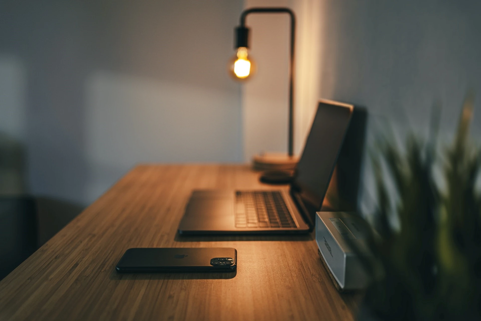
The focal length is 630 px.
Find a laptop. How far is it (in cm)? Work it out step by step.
Position in the image: (276, 201)
Edges: (181, 234), (353, 108)
Apparent size = √((353 - 181)² + (234 - 108)²) = 213 px
Physical size ≈ 35.9 cm
Depth = focal length · physical size / apparent size = 630 · 35.9 / 213 = 106.2 cm
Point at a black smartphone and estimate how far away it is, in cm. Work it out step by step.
Position in the image: (178, 260)
Edges: (119, 261), (236, 259)
Apparent size = √((236 - 119)² + (261 - 259)²) = 117 px
Physical size ≈ 15.9 cm
Depth = focal length · physical size / apparent size = 630 · 15.9 / 117 = 85.6 cm
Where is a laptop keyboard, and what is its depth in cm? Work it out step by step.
Position in the image: (262, 210)
Edges: (235, 205), (291, 216)
Apparent size = √((291 - 235)² + (216 - 205)²) = 57 px
Physical size ≈ 9.5 cm
Depth = focal length · physical size / apparent size = 630 · 9.5 / 57 = 105.0 cm
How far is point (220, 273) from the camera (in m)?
0.841
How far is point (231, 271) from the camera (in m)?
0.846
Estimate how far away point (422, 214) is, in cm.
59.1
